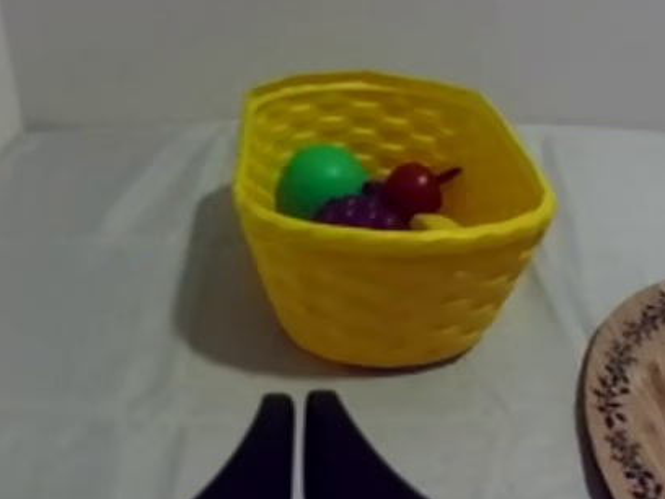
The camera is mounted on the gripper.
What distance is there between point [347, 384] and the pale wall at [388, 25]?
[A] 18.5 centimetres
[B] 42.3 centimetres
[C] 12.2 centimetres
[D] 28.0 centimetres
B

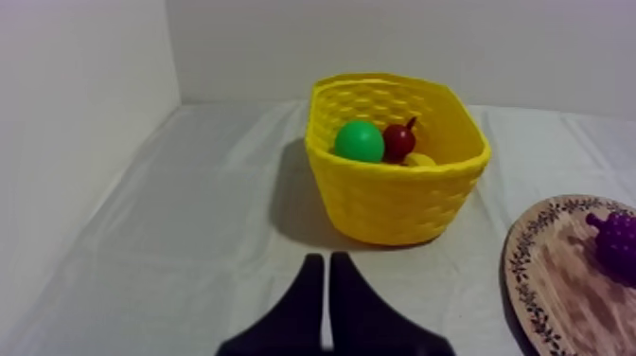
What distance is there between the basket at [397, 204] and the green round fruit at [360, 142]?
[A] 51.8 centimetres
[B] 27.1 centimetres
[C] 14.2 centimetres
C

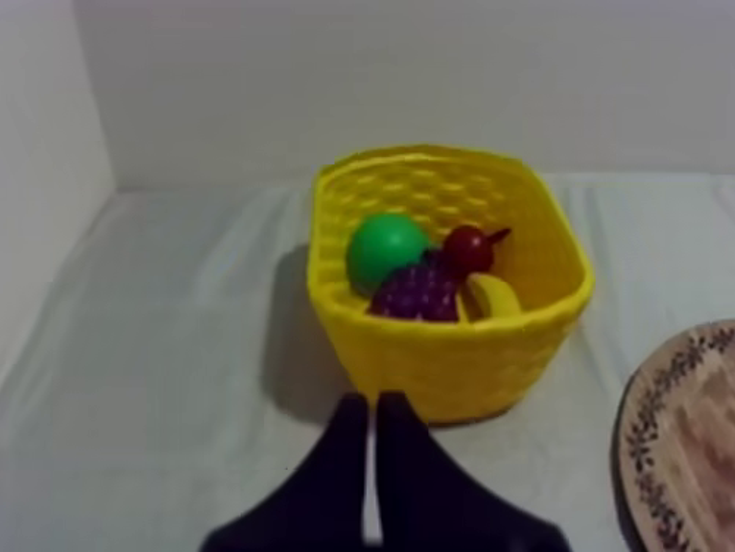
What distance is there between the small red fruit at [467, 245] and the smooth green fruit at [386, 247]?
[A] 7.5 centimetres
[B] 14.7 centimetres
A

